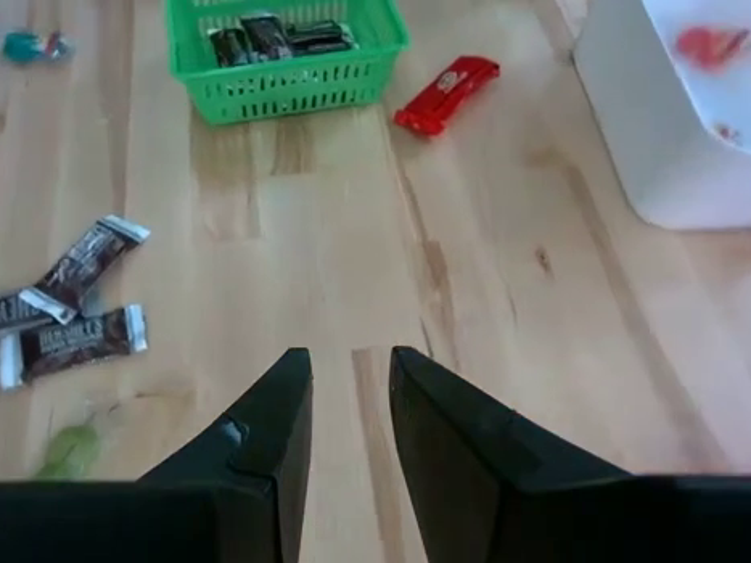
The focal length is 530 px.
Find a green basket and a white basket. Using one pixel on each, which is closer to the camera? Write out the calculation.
Green basket: pixel (309, 82), depth ≈ 34.5 cm
White basket: pixel (706, 182), depth ≈ 28.6 cm
Depths: 28.6 < 34.5
Answer: white basket
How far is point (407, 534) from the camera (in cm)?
25.4
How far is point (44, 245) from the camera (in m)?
0.329
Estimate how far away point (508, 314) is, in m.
0.306
